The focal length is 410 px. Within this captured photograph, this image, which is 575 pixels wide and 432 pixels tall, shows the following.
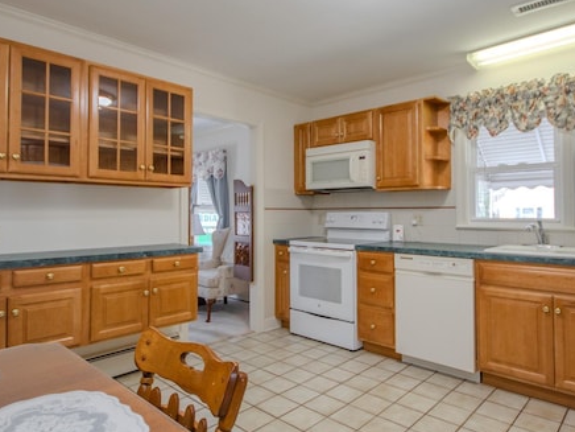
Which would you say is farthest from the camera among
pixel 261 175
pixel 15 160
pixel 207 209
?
pixel 207 209

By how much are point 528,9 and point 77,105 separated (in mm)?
2963

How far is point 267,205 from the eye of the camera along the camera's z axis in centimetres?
427

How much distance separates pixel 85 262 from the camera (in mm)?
2660

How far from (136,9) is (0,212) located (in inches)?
60.9

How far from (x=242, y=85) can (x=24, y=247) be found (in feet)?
7.58

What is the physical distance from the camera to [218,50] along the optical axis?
323cm

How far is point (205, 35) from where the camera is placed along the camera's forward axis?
2944 millimetres

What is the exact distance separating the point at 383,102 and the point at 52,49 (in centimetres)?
288

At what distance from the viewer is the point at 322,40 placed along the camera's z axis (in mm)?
3002

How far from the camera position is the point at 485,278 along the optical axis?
280 cm

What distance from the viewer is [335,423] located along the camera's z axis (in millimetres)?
2422

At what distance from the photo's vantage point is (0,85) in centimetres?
241

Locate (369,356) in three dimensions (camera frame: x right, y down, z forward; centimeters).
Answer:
(71, 118, 351)

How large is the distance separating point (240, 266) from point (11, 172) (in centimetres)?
313

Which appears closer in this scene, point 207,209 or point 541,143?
point 541,143

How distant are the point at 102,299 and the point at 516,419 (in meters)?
2.64

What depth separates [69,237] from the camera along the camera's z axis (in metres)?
2.97

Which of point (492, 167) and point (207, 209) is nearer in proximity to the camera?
point (492, 167)

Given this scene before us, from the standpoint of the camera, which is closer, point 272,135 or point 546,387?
point 546,387

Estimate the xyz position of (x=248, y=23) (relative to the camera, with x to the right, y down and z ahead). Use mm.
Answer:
(-265, -1331, 2749)

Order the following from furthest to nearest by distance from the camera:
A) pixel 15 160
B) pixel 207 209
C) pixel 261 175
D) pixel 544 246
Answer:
pixel 207 209
pixel 261 175
pixel 544 246
pixel 15 160

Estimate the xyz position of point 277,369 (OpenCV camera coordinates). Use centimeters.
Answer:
(-7, 117, 324)
